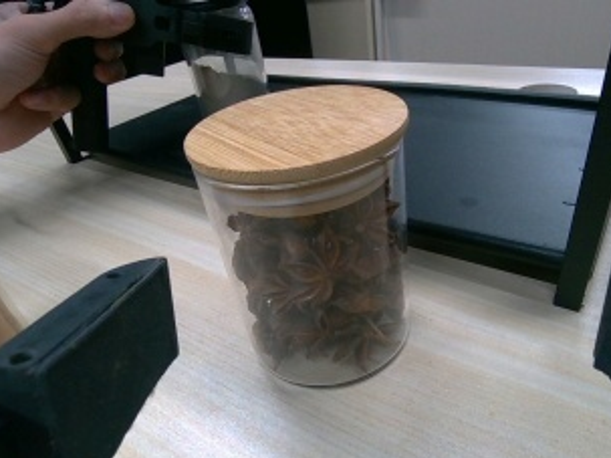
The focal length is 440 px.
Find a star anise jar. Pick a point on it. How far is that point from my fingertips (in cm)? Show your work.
Where the fingertips would meet: pixel (377, 277), depth ≈ 11.2 cm
Star anise jar: pixel (293, 154), depth ≈ 11.5 cm
Ahead = object depth - fingertip depth = 11.5 - 11.2 = 0.3 cm
Right of the fingertips ≈ -2.2 cm
Down from the fingertips ≈ -3.2 cm
Total distance = √(ahead² + right² + down²) = √(0.3² + (-2.2)² + (-3.2)²) = 3.9 cm
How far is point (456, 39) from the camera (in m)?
1.62
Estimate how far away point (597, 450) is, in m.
0.13
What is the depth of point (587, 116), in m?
0.30
